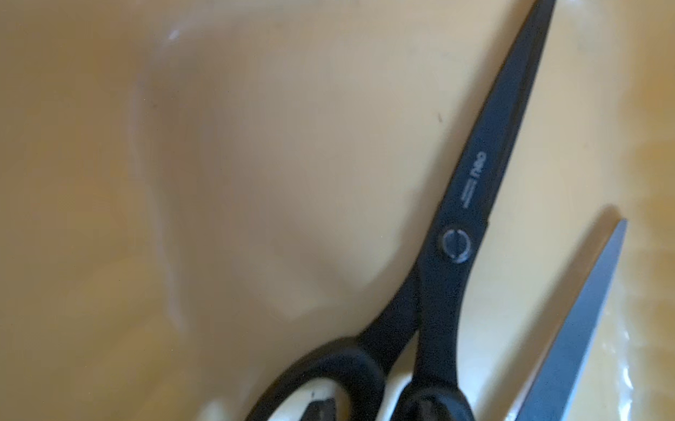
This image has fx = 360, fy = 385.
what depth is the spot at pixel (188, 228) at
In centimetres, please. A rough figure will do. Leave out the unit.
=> 10
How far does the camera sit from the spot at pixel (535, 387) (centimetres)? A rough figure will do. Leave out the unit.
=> 11
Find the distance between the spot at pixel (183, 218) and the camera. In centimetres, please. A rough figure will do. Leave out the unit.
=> 10
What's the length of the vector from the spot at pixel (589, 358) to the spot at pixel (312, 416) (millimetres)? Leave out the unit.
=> 96
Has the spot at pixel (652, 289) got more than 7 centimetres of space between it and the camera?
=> yes
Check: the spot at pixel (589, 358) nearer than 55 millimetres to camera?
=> no
